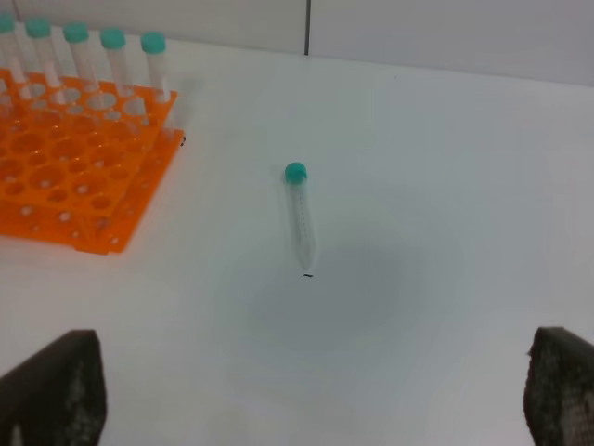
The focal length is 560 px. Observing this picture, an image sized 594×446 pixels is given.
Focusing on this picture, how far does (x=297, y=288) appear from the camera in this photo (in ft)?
1.55

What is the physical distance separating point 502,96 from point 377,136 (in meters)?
0.17

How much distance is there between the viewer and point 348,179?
564 millimetres

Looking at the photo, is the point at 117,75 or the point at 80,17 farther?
the point at 80,17

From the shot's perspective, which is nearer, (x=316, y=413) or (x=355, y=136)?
(x=316, y=413)

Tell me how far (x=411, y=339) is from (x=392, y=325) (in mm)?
18

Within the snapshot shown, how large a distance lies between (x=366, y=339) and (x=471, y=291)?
0.10 metres

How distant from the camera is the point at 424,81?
68.6cm

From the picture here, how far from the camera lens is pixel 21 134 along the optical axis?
1.706ft

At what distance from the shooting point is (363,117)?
0.63 m

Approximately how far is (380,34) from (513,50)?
15.8 centimetres

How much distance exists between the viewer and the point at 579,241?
0.52 m

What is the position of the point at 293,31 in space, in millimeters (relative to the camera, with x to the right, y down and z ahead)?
(-7, -238, 702)

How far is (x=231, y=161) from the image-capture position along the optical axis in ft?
1.90

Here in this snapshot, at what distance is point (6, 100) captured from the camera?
0.56 m

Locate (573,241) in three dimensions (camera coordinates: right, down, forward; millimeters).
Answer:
(248, 16, 517)

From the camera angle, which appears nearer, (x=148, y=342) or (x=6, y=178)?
(x=148, y=342)

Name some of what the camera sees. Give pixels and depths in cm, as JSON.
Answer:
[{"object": "test tube", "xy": [299, 224], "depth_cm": 52.2}]
